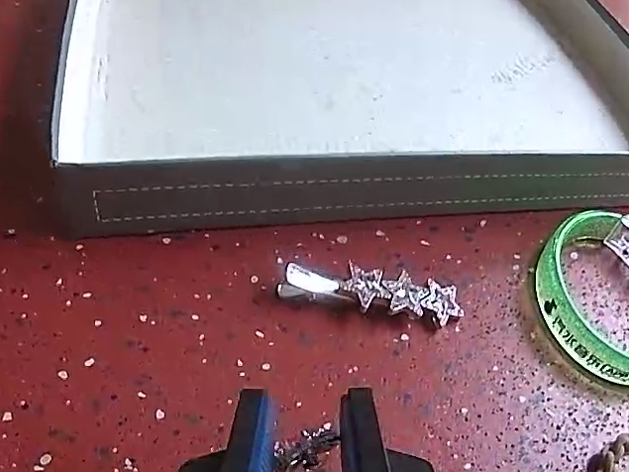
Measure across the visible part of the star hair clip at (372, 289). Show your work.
True size: about 6.1 cm
Edges: (284, 273), (460, 305)
Size in pixels = sqrt((460 - 284)^2 + (305 - 273)^2) = 179 px
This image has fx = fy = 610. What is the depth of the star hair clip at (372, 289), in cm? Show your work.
Depth = focal length * true size / size in pixels = 610 * 6.1 / 179 = 20.8 cm
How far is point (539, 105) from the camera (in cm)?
28.5
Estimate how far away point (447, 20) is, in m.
0.33
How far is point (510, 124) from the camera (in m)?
0.27
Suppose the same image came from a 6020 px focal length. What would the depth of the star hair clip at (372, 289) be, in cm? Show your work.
Depth = focal length * true size / size in pixels = 6020 * 6.1 / 179 = 205.2 cm
